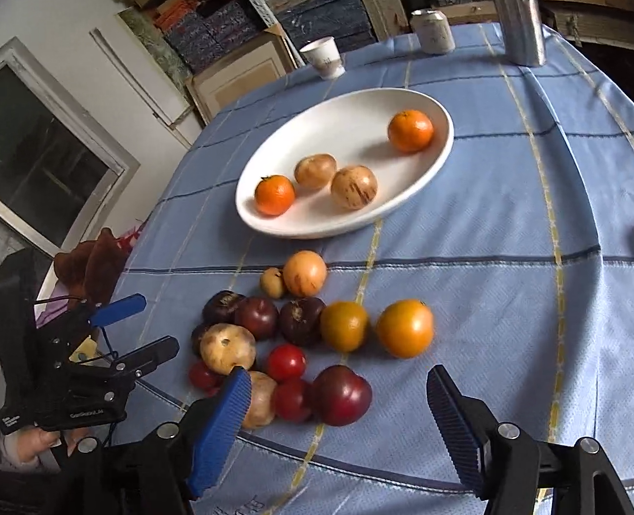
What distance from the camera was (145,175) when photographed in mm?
1350

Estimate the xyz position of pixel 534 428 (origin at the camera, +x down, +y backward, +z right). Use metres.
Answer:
(0.096, -0.120, 0.125)

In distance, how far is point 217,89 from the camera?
4.644ft

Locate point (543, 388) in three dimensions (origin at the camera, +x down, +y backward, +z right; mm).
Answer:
(76, -133, 137)

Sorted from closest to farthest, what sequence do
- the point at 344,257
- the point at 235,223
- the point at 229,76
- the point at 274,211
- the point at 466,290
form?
1. the point at 466,290
2. the point at 344,257
3. the point at 274,211
4. the point at 235,223
5. the point at 229,76

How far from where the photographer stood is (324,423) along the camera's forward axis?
0.173 meters

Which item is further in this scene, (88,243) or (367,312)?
(88,243)

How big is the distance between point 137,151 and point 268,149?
4.294ft

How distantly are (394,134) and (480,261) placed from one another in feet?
0.513

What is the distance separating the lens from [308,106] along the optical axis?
1.678 ft

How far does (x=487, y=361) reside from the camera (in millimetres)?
166

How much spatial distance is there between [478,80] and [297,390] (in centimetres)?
46.0

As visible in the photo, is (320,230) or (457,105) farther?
(457,105)

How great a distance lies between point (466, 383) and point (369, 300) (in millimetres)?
100

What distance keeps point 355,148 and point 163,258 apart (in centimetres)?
34.1

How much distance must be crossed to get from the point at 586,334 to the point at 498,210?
0.130 meters

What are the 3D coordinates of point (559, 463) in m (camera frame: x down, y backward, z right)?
(0.057, -0.050, 0.068)

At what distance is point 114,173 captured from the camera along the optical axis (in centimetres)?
127.2

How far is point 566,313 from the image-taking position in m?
0.149

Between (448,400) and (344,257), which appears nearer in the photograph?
(448,400)

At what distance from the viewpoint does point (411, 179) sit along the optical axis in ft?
0.904

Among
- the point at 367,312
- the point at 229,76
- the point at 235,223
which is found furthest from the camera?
the point at 229,76

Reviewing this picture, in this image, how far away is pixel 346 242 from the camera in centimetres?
28.3
